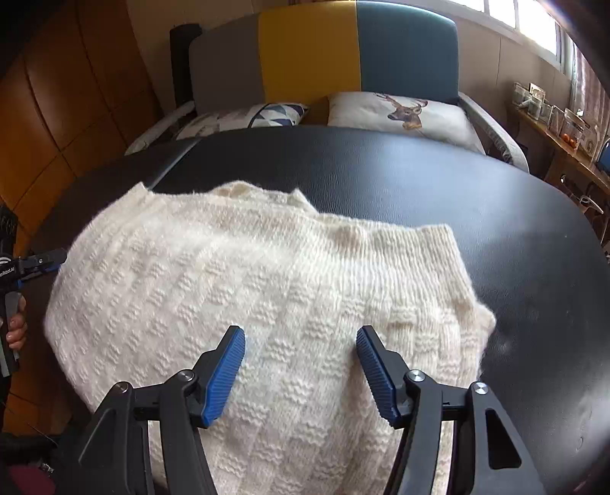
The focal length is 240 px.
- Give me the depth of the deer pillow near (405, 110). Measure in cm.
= 53.3
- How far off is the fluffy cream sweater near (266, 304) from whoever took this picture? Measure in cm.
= 13.7
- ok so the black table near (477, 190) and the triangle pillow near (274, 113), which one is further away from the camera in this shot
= triangle pillow
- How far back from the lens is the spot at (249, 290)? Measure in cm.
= 14.5
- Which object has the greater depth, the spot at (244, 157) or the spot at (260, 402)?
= spot at (244, 157)
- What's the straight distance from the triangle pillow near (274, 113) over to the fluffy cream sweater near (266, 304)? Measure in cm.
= 74.0
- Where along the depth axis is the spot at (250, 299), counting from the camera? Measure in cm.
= 14.0
